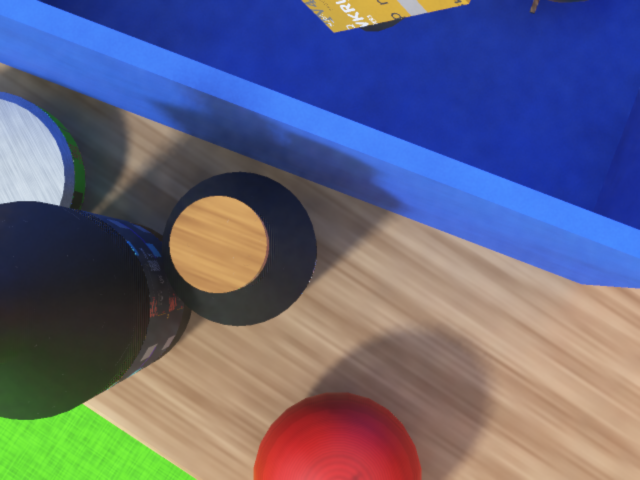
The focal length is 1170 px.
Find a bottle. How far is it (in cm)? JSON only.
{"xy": [239, 249], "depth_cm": 36.1}
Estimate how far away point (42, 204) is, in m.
0.40
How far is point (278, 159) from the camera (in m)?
0.53
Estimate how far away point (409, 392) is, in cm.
59.0
